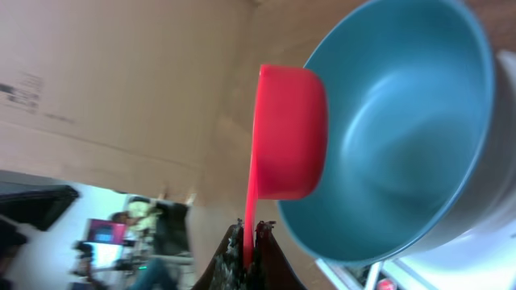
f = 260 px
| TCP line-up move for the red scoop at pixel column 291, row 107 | right by 1.3 cm and up by 4.3 cm |
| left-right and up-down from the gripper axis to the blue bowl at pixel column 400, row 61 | right by 10.7 cm and up by 4.6 cm |
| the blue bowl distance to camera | 19.5 cm |
